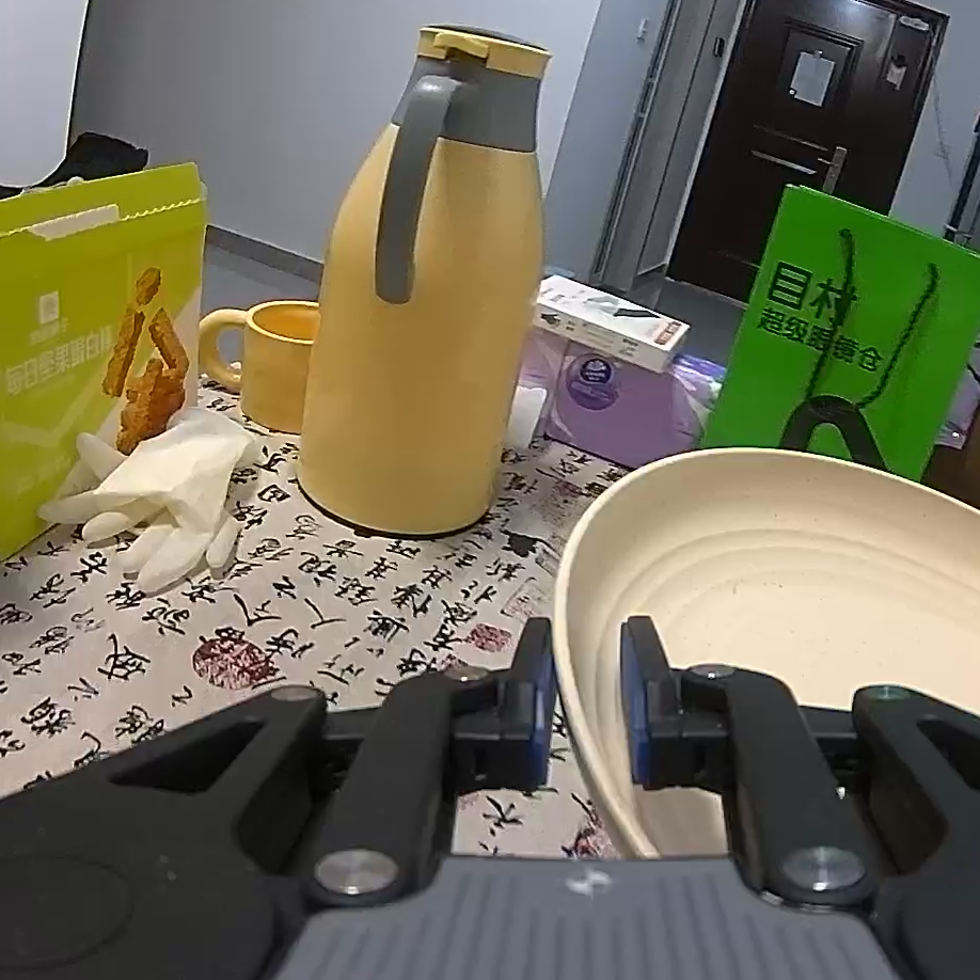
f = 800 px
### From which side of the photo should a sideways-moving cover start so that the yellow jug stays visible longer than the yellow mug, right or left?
Left

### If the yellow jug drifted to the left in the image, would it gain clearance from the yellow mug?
No

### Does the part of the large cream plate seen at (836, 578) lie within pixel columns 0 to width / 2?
No

